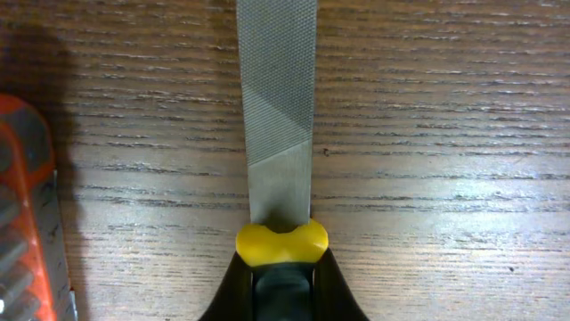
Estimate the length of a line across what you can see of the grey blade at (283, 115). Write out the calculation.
Actual span: about 1.6 cm
Edges: (244, 115), (312, 115)
Span in pixels = 312 - 244 = 68 px
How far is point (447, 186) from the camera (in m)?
0.084
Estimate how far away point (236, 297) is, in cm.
6.2
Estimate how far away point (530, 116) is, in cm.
7.5
